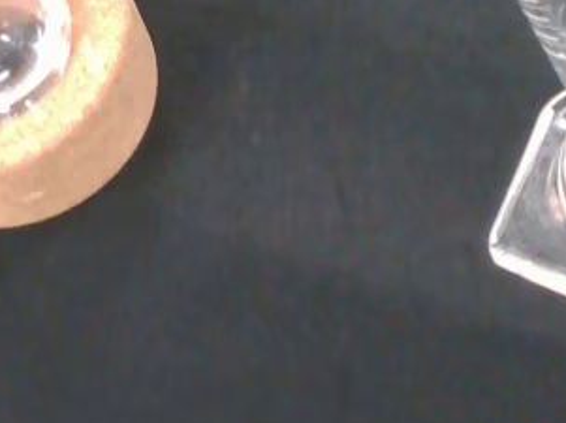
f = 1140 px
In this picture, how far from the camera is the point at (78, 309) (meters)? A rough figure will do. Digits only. 0.28
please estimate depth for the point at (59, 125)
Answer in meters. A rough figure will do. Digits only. 0.27
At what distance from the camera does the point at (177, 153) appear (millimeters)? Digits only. 295
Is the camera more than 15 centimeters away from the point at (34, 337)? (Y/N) Y.
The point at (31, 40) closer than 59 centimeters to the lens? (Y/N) Y.
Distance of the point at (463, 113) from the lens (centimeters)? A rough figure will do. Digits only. 29
